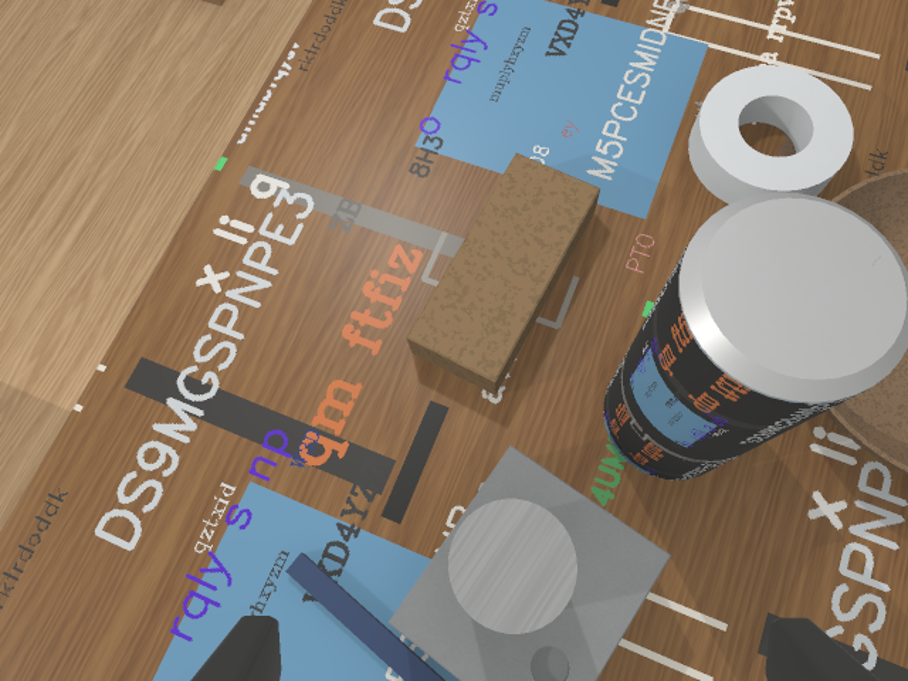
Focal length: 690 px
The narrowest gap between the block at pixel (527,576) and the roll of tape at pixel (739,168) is 15 cm.
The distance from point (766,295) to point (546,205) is 15 cm.
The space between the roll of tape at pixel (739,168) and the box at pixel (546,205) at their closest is 5 cm.
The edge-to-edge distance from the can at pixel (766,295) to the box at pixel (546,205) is 4 cm.
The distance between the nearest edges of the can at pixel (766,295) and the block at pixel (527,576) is 3 cm.
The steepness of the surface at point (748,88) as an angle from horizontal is 0 degrees.
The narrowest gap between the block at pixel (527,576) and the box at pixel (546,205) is 3 cm.
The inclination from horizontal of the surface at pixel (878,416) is 0 degrees.
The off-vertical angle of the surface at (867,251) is 90 degrees.
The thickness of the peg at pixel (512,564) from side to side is 3 cm.
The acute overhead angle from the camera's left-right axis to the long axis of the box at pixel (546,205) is 61 degrees.
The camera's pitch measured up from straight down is 19 degrees.
